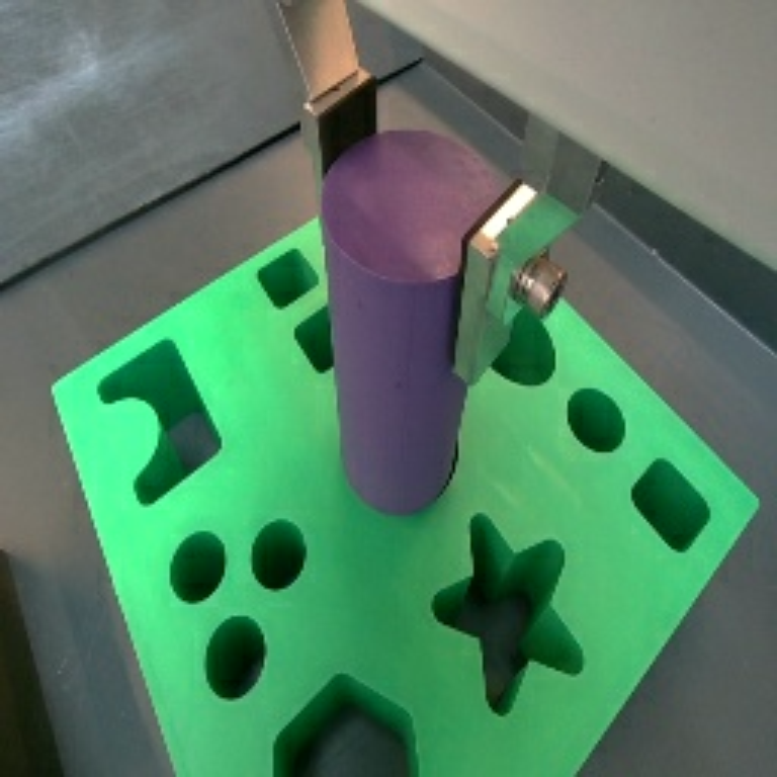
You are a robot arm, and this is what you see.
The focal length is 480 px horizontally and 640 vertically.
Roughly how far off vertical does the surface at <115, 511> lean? Approximately 89°.
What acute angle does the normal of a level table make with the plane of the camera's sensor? Approximately 54°.
